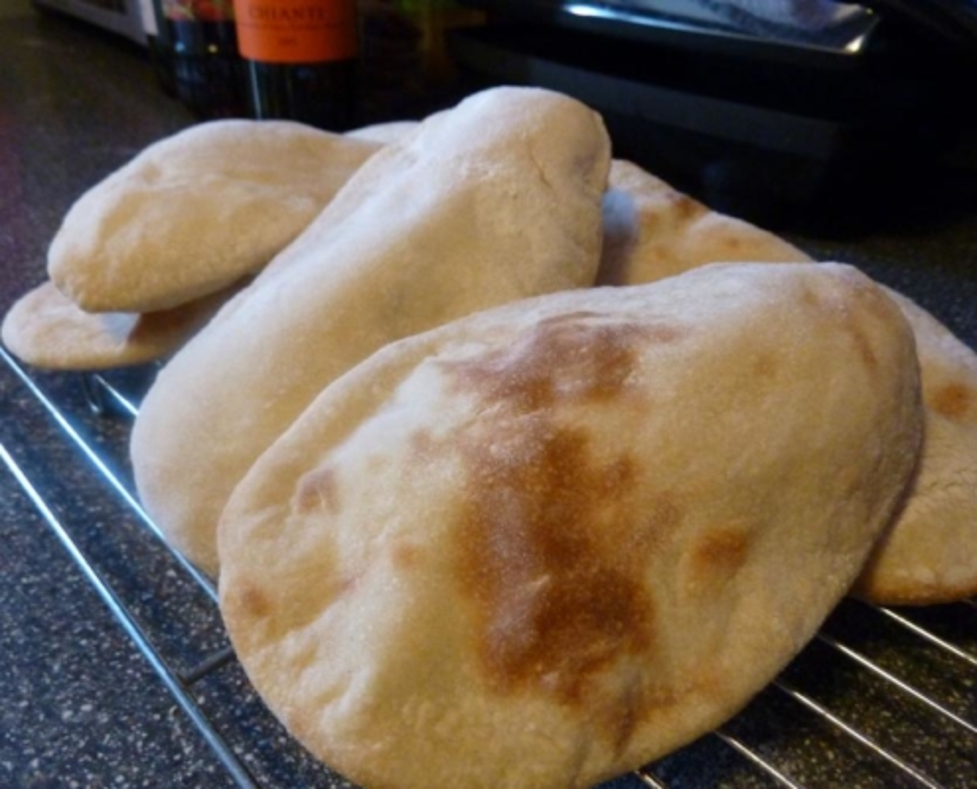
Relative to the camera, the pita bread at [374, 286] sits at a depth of 38.9 cm.
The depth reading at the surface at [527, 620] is 31.4 cm.
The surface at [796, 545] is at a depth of 33.5 cm.
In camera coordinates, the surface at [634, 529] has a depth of 32.1 cm.
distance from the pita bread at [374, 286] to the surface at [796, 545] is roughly 12.7 cm
